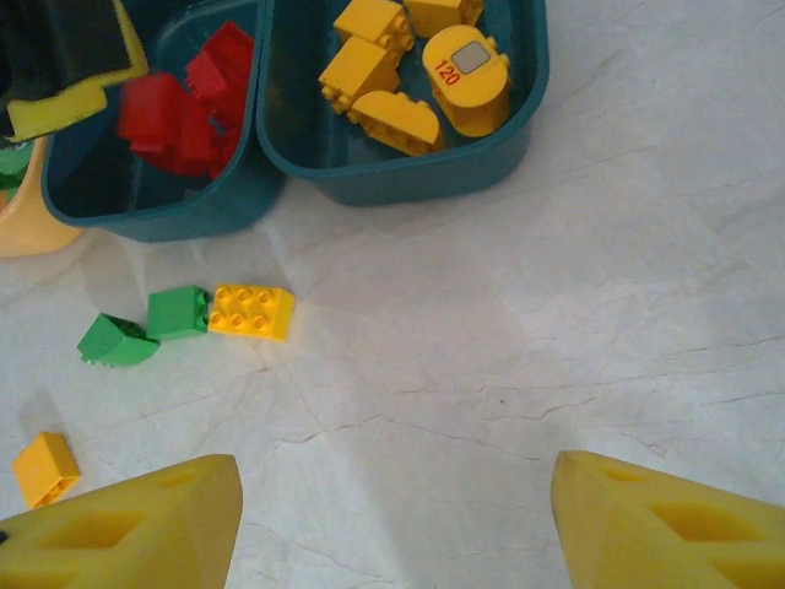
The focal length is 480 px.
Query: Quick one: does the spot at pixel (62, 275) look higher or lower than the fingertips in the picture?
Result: In the picture, the spot at pixel (62, 275) appears higher than the fingertips.
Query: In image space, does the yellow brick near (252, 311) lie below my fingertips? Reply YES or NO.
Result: NO.
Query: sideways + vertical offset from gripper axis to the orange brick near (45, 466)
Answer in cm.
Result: Go 23.3 centimetres to the left and 17.4 centimetres down.
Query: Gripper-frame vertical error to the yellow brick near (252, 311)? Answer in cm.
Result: The TCP, moving up or down in gripper coordinates to center on the yellow brick near (252, 311), needs to go 6.9 centimetres down.
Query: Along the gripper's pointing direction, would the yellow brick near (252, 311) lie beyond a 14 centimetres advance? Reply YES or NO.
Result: YES
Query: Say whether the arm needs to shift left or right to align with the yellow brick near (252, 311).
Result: It's left for the yellow brick near (252, 311).
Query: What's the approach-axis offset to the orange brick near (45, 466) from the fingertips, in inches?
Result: 6.7 inches.
